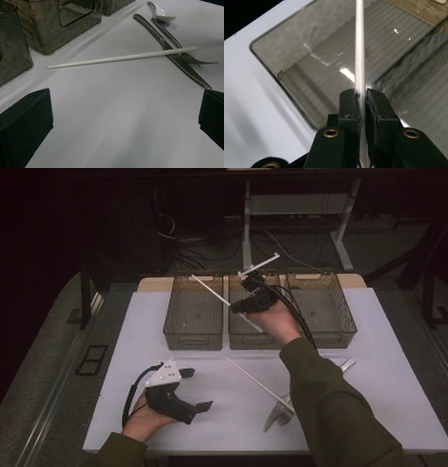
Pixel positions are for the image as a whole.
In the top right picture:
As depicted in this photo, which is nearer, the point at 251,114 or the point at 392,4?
the point at 251,114

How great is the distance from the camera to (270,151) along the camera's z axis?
250mm

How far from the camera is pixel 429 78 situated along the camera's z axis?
0.827 feet

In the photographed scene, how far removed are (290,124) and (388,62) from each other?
0.170m

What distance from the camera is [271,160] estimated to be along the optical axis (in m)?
0.058

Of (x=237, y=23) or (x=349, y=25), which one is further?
(x=237, y=23)

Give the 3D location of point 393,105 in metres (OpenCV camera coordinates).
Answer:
(0.077, 0.029, 0.244)

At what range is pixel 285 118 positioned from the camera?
0.883 ft

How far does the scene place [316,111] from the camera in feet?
0.862

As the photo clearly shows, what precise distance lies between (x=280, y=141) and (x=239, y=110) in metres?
0.092

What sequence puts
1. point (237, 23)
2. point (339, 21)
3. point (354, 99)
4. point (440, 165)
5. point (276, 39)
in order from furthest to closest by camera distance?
point (237, 23), point (339, 21), point (276, 39), point (354, 99), point (440, 165)

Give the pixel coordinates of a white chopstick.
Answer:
(359, 39)

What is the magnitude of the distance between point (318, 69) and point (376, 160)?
23.5 cm

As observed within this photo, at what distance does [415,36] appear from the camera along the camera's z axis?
11.37 inches

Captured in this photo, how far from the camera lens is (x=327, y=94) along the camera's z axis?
272 mm

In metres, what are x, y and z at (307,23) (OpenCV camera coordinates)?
(-0.042, -0.091, 0.280)

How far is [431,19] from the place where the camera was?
0.296m

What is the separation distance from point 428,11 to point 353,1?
0.123m
